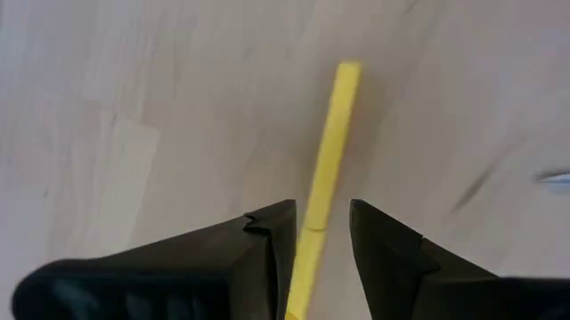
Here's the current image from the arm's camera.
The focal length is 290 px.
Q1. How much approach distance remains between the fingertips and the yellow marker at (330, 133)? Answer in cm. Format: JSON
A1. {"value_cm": 2.7}

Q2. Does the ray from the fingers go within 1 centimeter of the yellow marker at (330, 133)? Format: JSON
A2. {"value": false}

